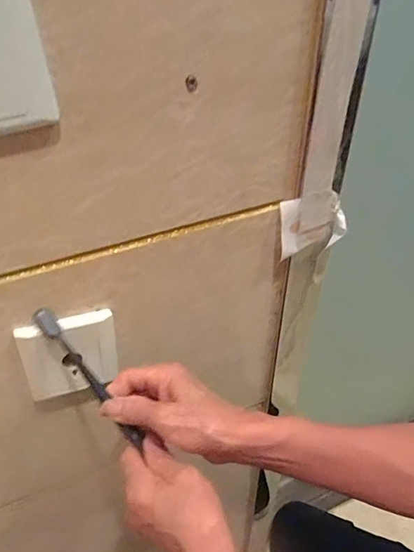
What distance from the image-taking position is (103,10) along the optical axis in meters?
0.301

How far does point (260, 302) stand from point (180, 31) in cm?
24.7

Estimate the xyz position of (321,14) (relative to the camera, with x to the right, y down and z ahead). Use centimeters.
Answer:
(7.7, -16.5, 35.9)

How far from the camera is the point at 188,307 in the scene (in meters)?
0.446

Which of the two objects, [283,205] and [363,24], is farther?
[283,205]

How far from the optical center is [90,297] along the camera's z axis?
1.269 feet

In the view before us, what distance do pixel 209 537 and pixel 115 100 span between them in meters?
0.296

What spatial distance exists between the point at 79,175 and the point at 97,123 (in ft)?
0.114

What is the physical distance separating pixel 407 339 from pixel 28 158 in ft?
3.754

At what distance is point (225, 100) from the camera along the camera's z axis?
1.179ft

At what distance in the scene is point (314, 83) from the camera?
382mm

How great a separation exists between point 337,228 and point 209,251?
0.411 ft

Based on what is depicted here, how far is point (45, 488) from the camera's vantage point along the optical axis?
47.6cm

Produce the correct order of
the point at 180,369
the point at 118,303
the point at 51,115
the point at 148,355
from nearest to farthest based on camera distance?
1. the point at 51,115
2. the point at 180,369
3. the point at 118,303
4. the point at 148,355

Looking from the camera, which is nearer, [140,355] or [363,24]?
[363,24]

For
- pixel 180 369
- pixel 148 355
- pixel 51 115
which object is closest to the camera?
pixel 51 115

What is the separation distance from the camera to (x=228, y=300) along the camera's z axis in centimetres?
46.4

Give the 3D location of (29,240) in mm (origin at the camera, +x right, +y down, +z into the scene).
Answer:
(-127, -19, 342)

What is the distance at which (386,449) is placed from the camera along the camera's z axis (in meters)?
0.329

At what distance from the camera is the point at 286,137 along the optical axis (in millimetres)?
398

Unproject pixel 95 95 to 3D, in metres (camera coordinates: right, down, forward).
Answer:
(-0.069, -0.104, 0.318)

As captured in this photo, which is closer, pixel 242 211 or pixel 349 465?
pixel 349 465

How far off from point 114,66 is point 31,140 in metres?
0.067
